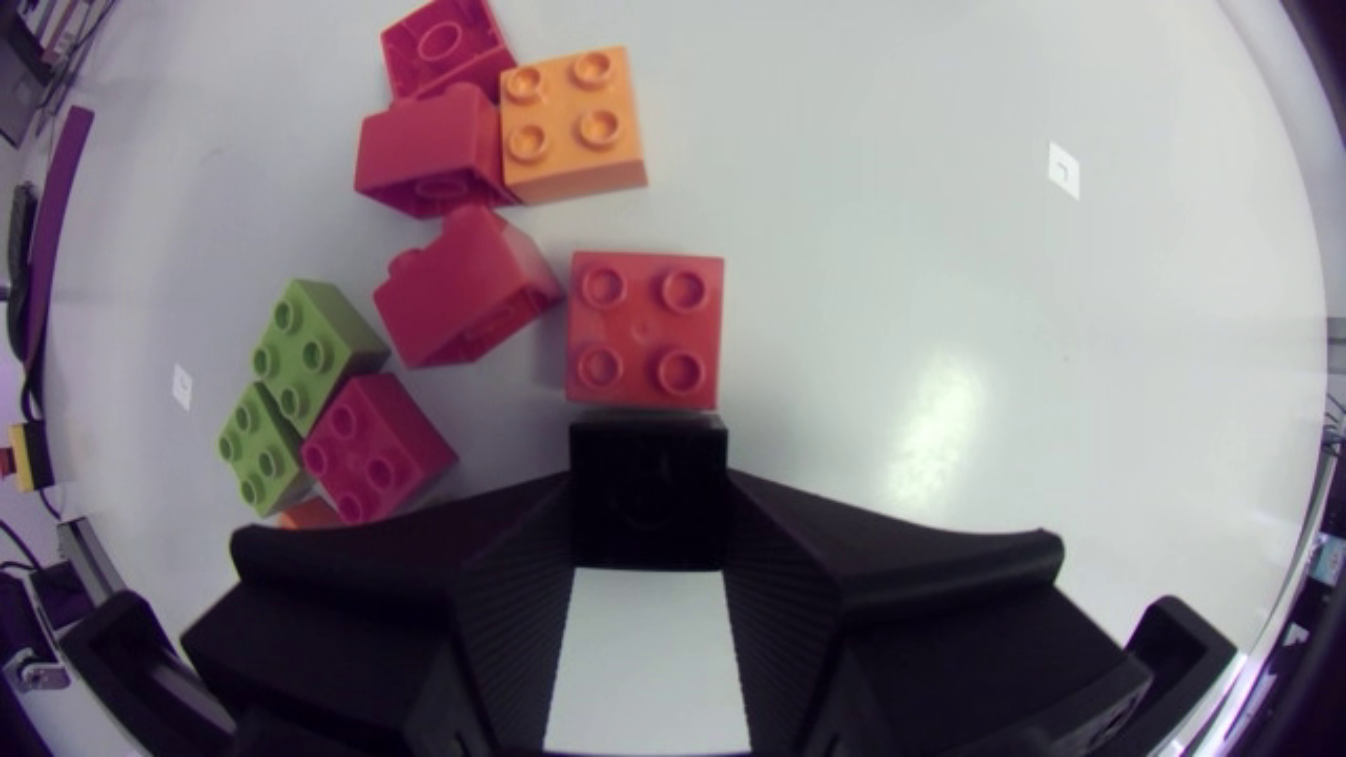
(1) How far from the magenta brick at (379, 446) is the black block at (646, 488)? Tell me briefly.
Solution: Close to 6.6 cm.
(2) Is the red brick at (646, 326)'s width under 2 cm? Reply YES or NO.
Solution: NO.
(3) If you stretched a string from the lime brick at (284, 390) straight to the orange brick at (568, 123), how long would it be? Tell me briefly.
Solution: Best guess: 10.2 cm.
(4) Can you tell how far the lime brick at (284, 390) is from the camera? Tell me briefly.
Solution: Close to 10.2 cm.
